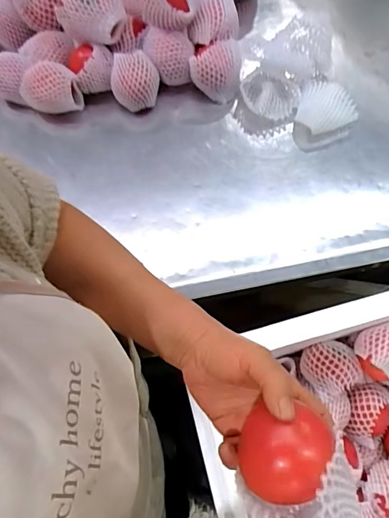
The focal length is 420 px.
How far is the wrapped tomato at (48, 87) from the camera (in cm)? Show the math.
Edge pixels: (20, 93), (82, 93)
Real size: about 9.4 cm
Size in the image = 82 - 20 = 62 px
Depth = focal length * real size / size in the image = 420 * 9.4 / 62 = 63.7 cm
